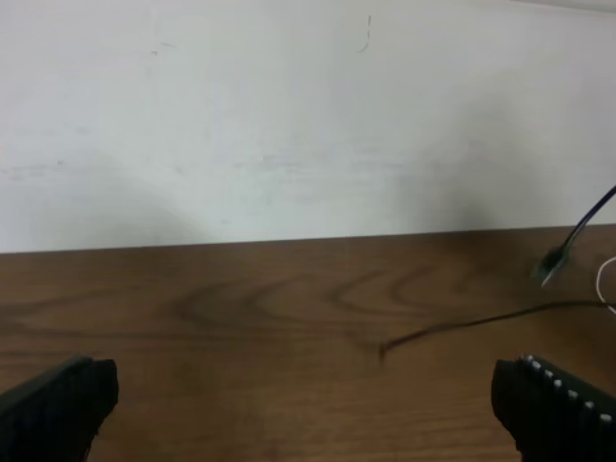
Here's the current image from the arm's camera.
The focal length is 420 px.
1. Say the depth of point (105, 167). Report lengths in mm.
462
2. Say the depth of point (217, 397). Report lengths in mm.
454
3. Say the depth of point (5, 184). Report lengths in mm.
452
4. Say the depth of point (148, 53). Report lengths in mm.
380
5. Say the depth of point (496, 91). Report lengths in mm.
494
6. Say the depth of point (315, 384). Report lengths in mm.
482
